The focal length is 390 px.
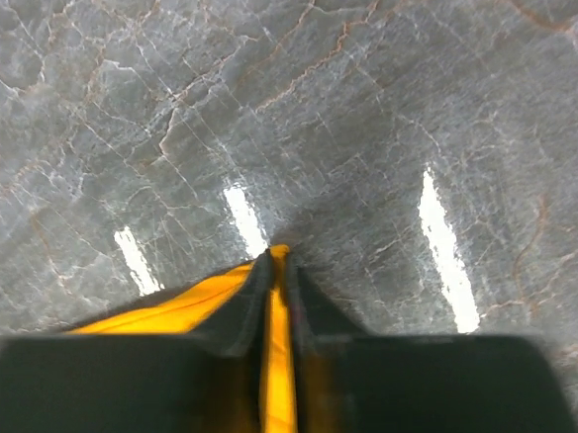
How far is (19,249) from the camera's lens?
0.183 metres

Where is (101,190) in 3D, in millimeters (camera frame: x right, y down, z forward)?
(-80, -11, 162)

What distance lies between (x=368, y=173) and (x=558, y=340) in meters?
0.091

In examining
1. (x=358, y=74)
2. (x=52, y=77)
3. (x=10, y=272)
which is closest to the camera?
(x=358, y=74)

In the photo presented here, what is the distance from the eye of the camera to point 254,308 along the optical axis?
0.304 ft

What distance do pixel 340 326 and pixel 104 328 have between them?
0.145 meters

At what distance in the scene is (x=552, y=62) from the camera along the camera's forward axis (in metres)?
0.114

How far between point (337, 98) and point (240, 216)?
58mm

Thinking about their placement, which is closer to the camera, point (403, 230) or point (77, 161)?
point (403, 230)

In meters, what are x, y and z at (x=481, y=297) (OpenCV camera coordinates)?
(0.070, 0.029, 0.140)

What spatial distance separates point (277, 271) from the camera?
133 millimetres

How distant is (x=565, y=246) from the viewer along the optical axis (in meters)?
0.129

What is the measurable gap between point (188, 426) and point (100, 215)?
0.156m

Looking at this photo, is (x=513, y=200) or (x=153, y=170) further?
(x=153, y=170)

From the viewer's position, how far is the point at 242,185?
14.7 cm

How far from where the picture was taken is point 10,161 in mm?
168

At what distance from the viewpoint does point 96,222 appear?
16.8 centimetres

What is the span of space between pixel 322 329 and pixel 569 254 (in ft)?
0.332

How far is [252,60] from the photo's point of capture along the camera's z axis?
0.436 feet

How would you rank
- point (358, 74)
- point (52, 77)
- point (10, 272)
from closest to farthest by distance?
point (358, 74)
point (52, 77)
point (10, 272)

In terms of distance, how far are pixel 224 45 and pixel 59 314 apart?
152 mm

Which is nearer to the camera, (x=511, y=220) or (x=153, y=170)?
(x=511, y=220)

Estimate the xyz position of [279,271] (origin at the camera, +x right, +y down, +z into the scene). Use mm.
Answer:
(-3, 19, 133)
